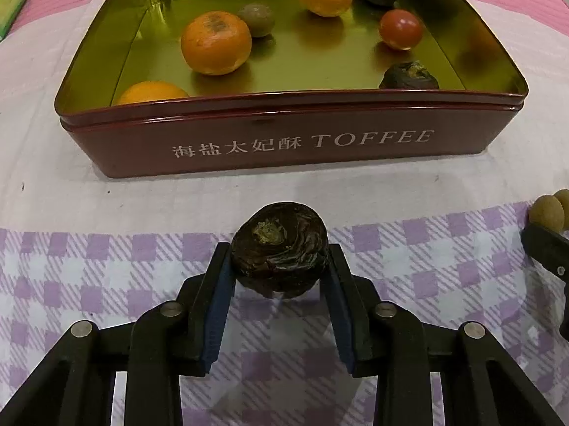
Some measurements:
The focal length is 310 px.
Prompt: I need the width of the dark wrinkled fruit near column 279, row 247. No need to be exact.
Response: Around 3 cm across.

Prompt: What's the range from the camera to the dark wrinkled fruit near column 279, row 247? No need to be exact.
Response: Approximately 10 cm.

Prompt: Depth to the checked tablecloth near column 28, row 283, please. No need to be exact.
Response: It's about 11 cm away.

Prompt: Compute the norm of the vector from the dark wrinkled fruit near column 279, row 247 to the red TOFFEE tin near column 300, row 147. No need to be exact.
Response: Best guess: 5 cm.

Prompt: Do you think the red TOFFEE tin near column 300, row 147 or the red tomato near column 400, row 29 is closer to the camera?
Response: It looks like the red TOFFEE tin is nearer.

